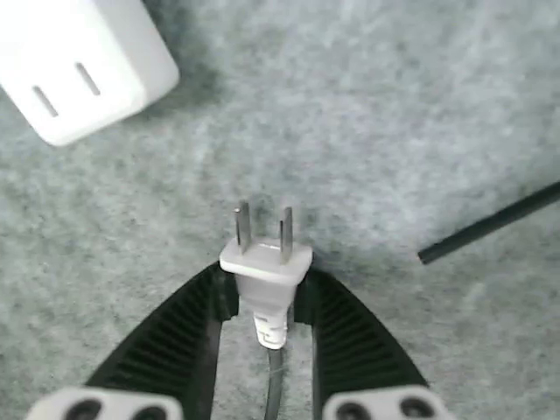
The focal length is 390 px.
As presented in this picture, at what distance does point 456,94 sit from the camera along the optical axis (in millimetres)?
84

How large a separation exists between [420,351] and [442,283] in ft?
0.092

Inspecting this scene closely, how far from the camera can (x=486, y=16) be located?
7.6cm

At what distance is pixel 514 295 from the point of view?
108mm

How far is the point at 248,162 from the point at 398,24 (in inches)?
1.81

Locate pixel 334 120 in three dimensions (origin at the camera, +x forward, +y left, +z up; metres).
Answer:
(0.091, -0.011, 0.021)

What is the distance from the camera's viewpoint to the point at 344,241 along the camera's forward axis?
0.108 meters

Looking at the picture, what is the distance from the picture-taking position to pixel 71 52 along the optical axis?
0.074 metres

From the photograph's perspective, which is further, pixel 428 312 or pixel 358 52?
pixel 428 312

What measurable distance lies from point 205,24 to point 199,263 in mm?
68

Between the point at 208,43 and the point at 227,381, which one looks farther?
the point at 227,381

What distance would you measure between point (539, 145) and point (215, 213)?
8.0 centimetres

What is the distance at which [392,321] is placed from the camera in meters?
0.120

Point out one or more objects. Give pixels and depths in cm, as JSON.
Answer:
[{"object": "white two-prong plug", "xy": [262, 261], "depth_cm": 10.8}]

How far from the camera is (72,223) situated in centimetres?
12.2

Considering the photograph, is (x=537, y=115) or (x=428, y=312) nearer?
(x=537, y=115)

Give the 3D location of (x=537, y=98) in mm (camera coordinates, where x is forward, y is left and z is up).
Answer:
(82, -52, 23)

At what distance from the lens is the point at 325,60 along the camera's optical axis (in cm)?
8.5
